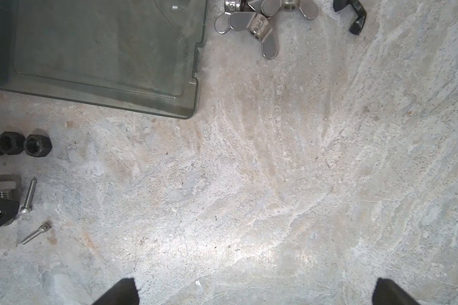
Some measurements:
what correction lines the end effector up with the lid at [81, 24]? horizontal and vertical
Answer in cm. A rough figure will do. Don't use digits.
Left eighteen centimetres and up nine centimetres
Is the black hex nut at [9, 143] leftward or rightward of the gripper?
Left
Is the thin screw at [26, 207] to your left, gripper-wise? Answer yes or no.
Yes
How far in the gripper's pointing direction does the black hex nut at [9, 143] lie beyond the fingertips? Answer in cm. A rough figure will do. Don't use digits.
Eighteen centimetres
